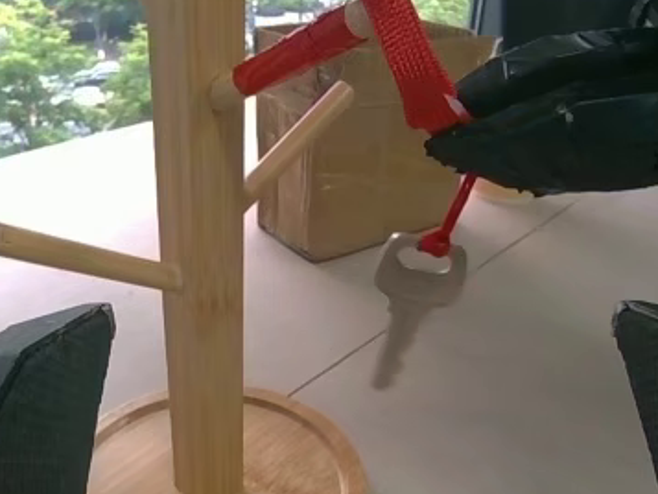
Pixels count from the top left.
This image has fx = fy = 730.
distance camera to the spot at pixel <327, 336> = 41 centimetres.
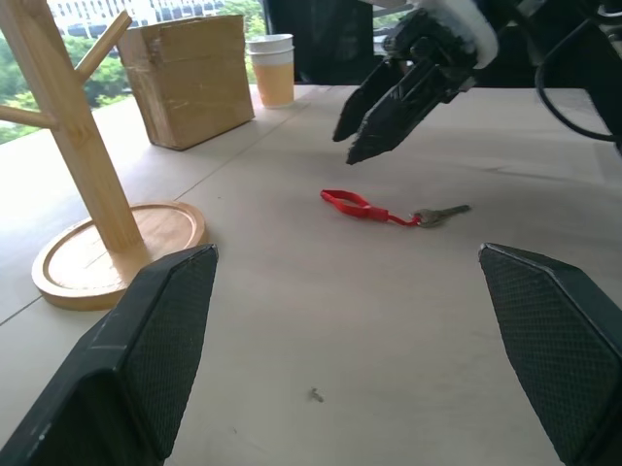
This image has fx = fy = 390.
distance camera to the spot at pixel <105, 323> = 6 centimetres.
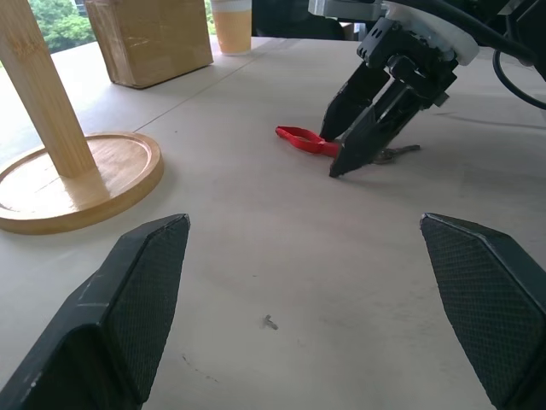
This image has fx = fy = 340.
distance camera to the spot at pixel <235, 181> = 24 centimetres.
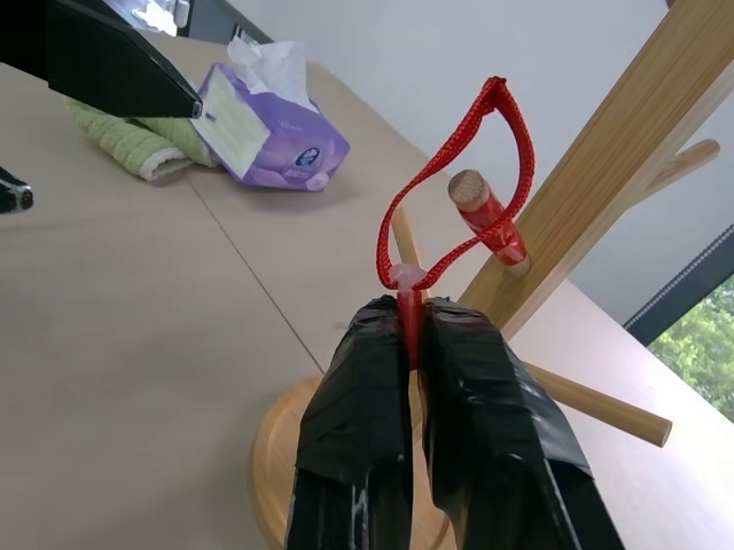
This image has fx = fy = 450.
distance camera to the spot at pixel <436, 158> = 11 centimetres.
